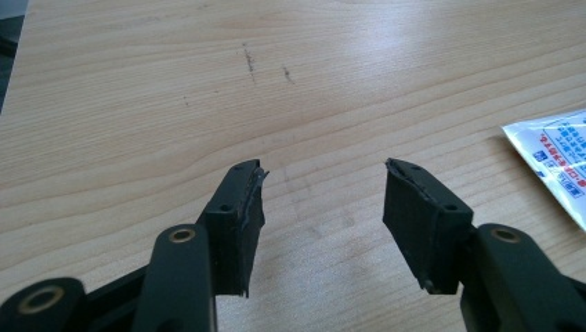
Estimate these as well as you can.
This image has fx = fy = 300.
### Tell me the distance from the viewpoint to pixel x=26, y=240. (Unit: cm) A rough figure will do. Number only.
14

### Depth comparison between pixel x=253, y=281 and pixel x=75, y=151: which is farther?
pixel x=75, y=151

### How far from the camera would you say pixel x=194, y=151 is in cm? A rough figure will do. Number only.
16

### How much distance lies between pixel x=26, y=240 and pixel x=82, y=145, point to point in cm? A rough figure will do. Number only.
5

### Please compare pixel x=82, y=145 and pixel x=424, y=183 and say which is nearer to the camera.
pixel x=424, y=183

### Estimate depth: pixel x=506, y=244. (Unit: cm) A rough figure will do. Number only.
6

